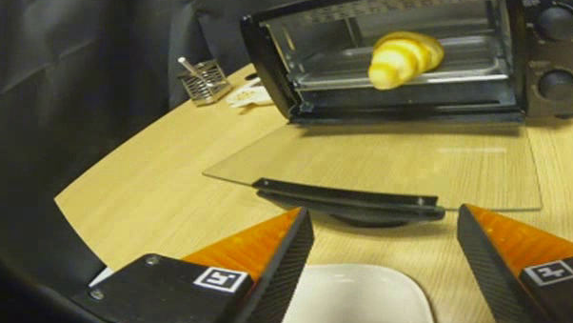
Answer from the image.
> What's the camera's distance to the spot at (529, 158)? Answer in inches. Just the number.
8.7
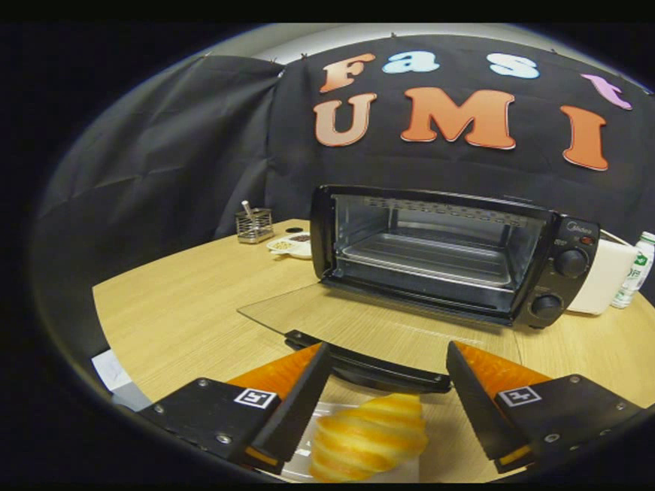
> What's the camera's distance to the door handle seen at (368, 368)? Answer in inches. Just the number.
6.8
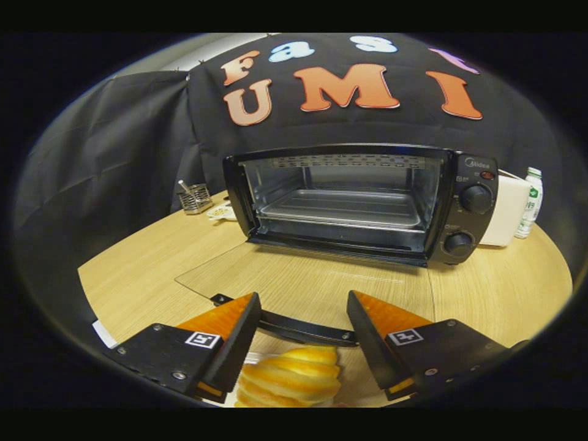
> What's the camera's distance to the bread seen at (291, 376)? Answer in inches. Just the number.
4.3
